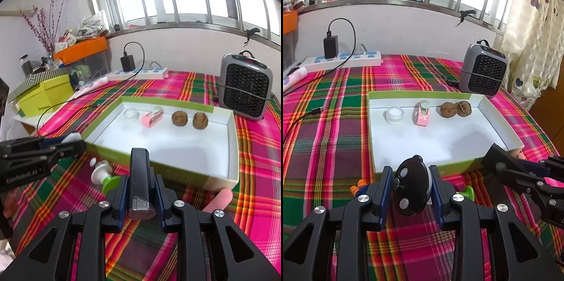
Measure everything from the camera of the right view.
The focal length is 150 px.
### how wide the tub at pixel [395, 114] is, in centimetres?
3.2 centimetres

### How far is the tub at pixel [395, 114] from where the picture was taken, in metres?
0.223 metres

